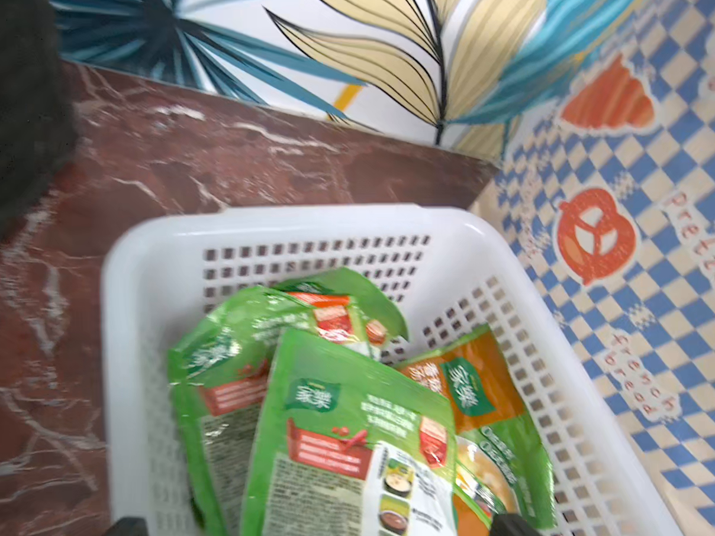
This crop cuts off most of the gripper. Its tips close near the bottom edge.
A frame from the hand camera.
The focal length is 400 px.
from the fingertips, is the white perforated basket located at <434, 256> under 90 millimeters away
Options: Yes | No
No
